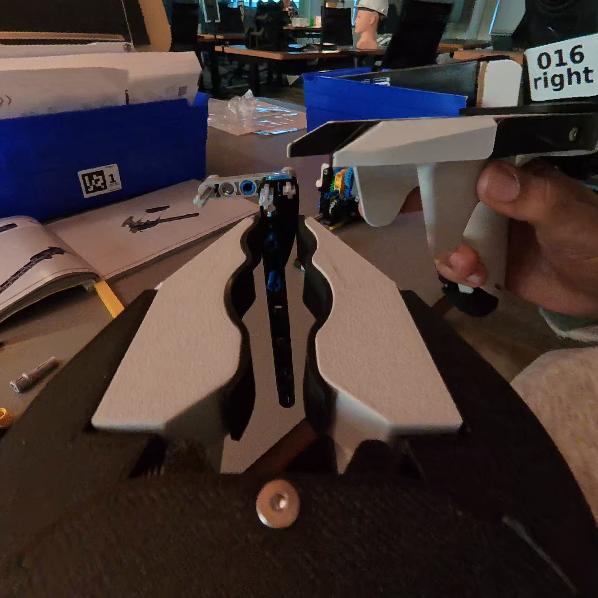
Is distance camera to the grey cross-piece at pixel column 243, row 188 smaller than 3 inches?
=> no
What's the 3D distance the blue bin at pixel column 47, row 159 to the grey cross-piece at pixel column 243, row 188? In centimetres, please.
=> 29.1 centimetres
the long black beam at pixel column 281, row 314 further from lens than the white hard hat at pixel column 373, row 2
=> no
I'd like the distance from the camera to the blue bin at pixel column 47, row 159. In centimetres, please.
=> 31.8 centimetres
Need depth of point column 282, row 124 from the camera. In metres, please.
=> 0.690 metres
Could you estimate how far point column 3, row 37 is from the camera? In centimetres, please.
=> 37.8 centimetres
